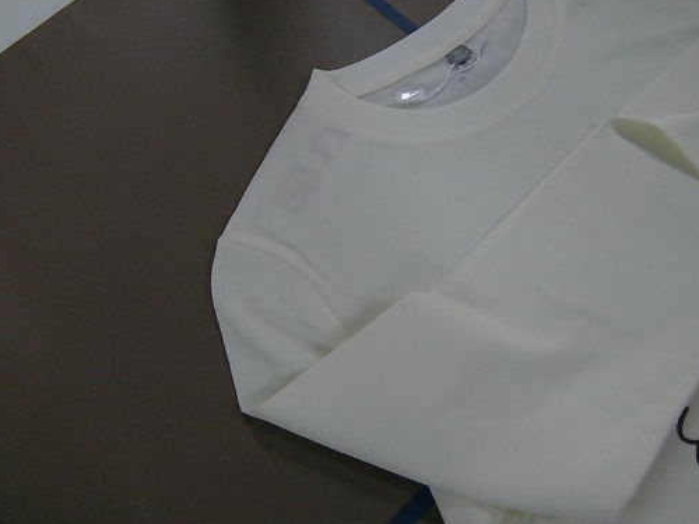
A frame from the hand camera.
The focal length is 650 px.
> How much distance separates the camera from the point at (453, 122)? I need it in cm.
41.6 centimeters
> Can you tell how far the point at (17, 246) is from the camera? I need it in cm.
39.9 centimeters
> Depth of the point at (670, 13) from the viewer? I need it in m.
0.438 meters
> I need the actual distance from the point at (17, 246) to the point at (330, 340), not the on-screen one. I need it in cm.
20.1 centimeters
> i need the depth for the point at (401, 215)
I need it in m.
0.395 meters
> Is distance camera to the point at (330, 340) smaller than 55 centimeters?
yep
